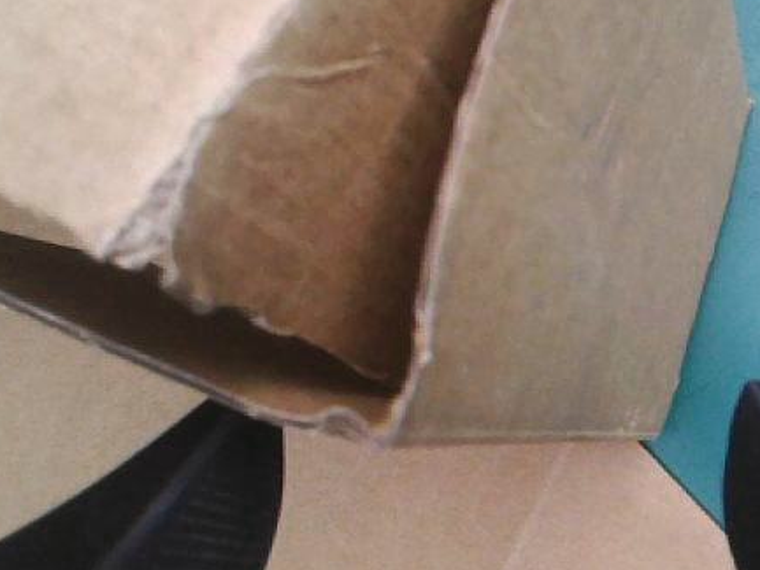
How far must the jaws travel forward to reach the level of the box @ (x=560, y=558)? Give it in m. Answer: ~0.104 m
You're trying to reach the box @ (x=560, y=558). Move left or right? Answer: right
